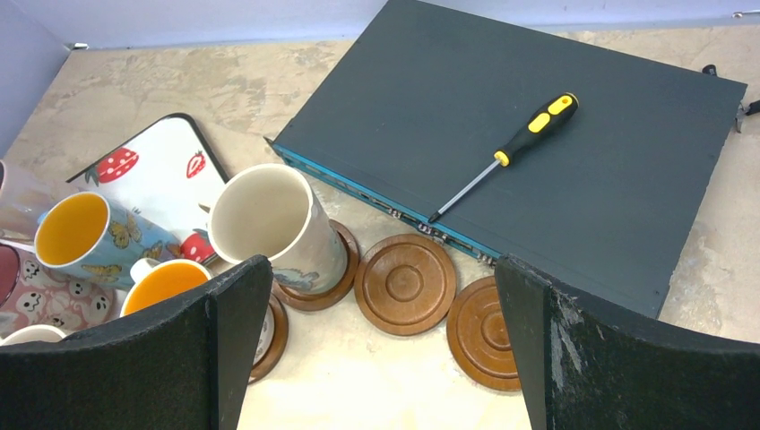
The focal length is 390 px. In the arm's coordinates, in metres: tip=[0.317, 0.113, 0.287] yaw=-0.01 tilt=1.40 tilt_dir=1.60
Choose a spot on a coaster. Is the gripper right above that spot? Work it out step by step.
Coaster: at (476, 327)
Spot straight below the gripper: (443, 365)
Gap right in the image ≈ 0.036 m
Gap up in the image ≈ 0.033 m
Image right, in the arm's axes = (cos(yaw), sin(yaw)) = (cos(-0.01), sin(-0.01)) = (1.000, -0.010)
Image up, in the arm's axes = (-sin(yaw), cos(yaw)) = (0.010, 1.000)
Move = gap right * image right + gap up * image up = 0.036 * (1.000, -0.010) + 0.033 * (0.010, 1.000) = (0.036, 0.033) m
New position = tip + move = (0.317, 0.113) + (0.036, 0.033) = (0.353, 0.146) m
Length of the move = sqrt(0.036^2 + 0.033^2) = 0.049 m
Lined up (within 0.02 m)? 0.049 >= 0.02, so no
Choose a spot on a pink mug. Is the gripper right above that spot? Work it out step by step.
Pink mug: at (46, 297)
Spot straight below the gripper: (443, 365)
Gap right in the image ≈ -0.384 m
Gap up in the image ≈ 0.059 m
Image right, in the arm's axes = (cos(yaw), sin(yaw)) = (cos(-0.01), sin(-0.01)) = (1.000, -0.010)
Image up, in the arm's axes = (-sin(yaw), cos(yaw)) = (0.010, 1.000)
Move = gap right * image right + gap up * image up = -0.384 * (1.000, -0.010) + 0.059 * (0.010, 1.000) = (-0.383, 0.063) m
New position = tip + move = (0.317, 0.113) + (-0.383, 0.063) = (-0.066, 0.176) m
Length of the move = sqrt((-0.383)^2 + 0.063^2) = 0.388 m
Lined up (within 0.02 m)? 0.388 >= 0.02, so no
